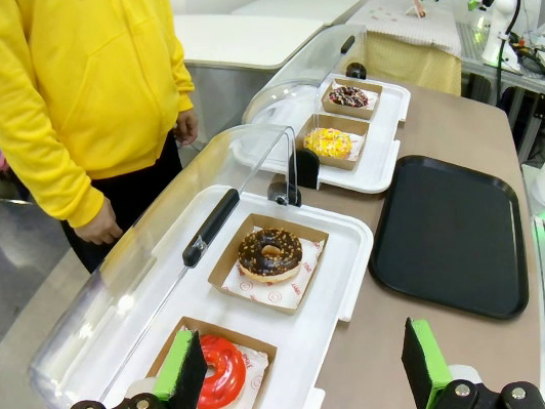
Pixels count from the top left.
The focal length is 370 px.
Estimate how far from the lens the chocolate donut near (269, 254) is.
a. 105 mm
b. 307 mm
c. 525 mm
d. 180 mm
c.
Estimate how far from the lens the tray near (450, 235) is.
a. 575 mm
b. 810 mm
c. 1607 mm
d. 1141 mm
a.
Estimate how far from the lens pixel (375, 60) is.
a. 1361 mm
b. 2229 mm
a.
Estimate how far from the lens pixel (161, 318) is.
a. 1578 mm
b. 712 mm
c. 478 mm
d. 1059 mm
c.
